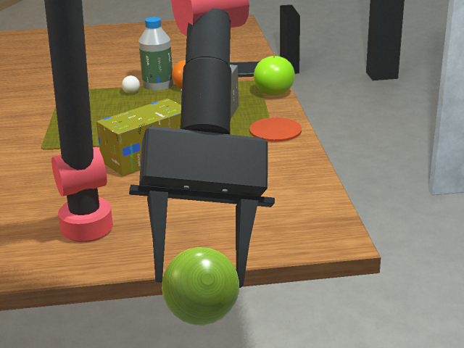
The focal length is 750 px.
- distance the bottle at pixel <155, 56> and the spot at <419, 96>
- 2.22 metres.
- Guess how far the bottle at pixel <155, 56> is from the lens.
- 1.44 metres.
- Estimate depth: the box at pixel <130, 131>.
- 1.14 metres.
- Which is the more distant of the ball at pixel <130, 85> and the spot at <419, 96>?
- The spot at <419, 96>.
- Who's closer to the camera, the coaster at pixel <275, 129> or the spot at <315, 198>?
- The spot at <315, 198>.
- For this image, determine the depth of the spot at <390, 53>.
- 3.55 metres.
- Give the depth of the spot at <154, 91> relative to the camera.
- 1.47 metres.
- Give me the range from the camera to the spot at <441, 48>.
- 3.99 metres.
